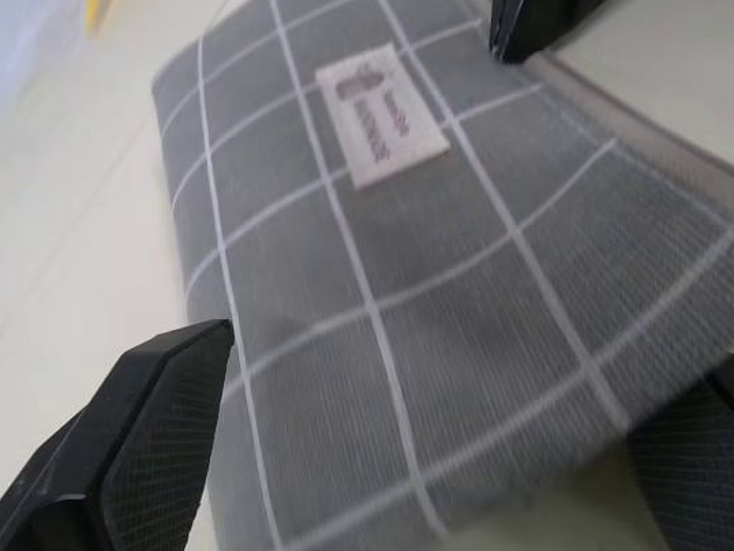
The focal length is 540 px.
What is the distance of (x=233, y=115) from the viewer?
168 millimetres

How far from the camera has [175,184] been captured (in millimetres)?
173

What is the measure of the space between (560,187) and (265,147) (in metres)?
0.084

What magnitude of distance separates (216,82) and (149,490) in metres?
0.151

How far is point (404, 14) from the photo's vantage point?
15.8cm

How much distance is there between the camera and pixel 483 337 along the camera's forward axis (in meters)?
0.090

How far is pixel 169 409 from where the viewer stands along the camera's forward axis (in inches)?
2.83

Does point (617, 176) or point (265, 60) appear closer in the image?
point (617, 176)

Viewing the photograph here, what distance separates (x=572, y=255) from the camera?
0.291 ft

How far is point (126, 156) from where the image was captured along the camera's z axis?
0.919 feet

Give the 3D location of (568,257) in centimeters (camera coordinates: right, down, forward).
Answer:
(3.3, -0.3, 8.9)

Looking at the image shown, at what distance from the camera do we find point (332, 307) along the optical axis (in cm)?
11.2

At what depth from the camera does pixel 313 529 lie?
3.58 inches

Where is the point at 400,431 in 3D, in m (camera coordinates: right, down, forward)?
(0.006, 0.026, 0.089)

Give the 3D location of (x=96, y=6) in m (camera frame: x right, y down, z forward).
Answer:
(-0.224, -0.223, 0.448)

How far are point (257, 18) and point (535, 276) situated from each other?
0.150 meters

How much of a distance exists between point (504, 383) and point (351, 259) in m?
0.046

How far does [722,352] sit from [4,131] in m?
0.581

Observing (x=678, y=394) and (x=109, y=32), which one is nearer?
(x=678, y=394)

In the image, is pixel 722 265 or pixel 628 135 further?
pixel 628 135

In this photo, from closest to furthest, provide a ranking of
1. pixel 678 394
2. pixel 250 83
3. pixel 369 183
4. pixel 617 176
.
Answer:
pixel 678 394 < pixel 617 176 < pixel 369 183 < pixel 250 83

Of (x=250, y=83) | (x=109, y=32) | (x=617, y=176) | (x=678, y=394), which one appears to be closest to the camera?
(x=678, y=394)
